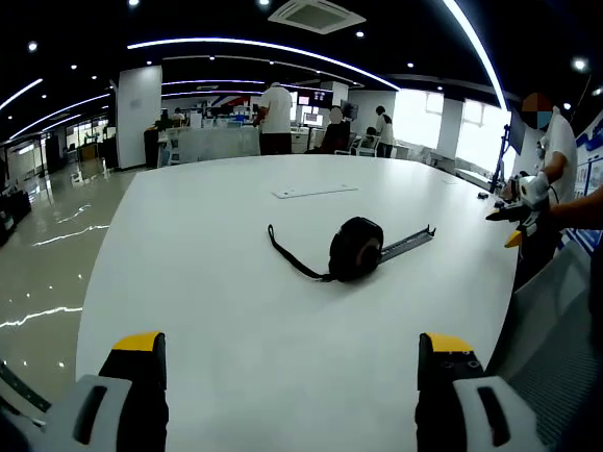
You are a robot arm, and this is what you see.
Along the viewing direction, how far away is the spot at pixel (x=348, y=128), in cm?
The camera is 335.6 centimeters from the spot at pixel (x=348, y=128).
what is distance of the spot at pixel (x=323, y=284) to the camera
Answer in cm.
It's 29.3 centimeters away.
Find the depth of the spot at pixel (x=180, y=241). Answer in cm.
That's 34.9 centimeters.
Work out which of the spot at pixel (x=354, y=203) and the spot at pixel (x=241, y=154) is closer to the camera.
The spot at pixel (x=354, y=203), by the look of it.
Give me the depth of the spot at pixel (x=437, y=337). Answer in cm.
Estimated at 8.5 centimeters.
